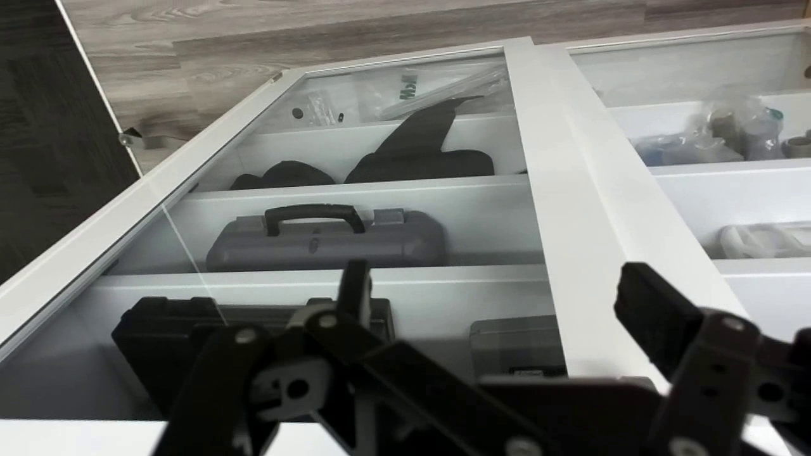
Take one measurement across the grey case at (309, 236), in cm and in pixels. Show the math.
Physical span ≈ 33.3 cm
Edge pixels: (216, 239), (444, 233)
Apparent span = √((444 − 216)² + (239 − 233)²) = 228 px
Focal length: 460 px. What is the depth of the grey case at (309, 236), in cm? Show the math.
Depth = focal length × physical span / apparent span = 460 × 33.3 / 228 = 67.2 cm
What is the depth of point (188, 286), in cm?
53.2
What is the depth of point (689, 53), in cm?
107.6
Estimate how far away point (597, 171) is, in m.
0.527
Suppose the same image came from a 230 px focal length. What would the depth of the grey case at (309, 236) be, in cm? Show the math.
Depth = focal length × physical span / apparent span = 230 × 33.3 / 228 = 33.6 cm
